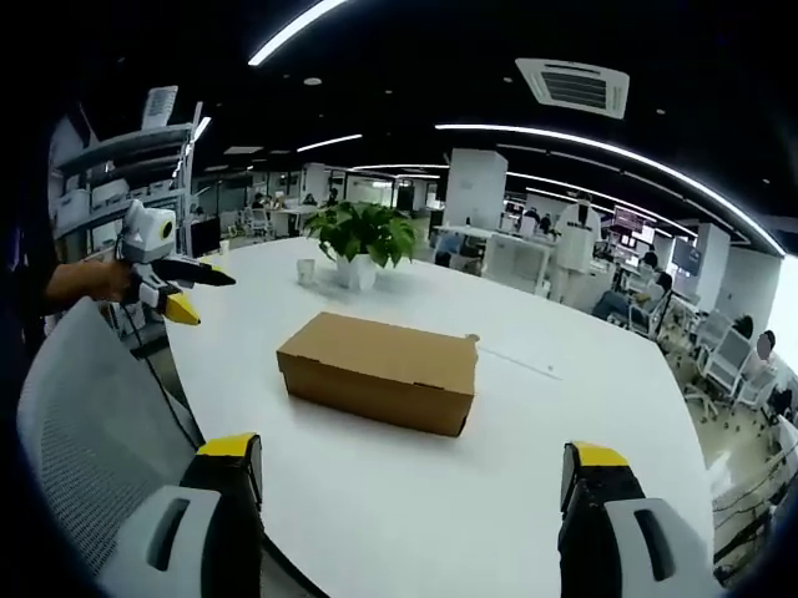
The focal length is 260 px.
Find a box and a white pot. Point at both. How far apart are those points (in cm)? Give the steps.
Box: at (394, 374), depth ≈ 34.9 cm
White pot: at (358, 273), depth ≈ 85.9 cm
Offset across the image ≈ 27.6 cm
Depth offset = 85.9 - 34.9 = 51.0 cm
Distance = √(offset across the image² + depth offset²) = √(27.6² + 51.0²) = 58.0 cm
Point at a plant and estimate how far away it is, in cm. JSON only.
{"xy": [350, 229], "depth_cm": 75.6}
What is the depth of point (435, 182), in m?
5.409
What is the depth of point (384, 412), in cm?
37.1
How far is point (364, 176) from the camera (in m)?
5.429
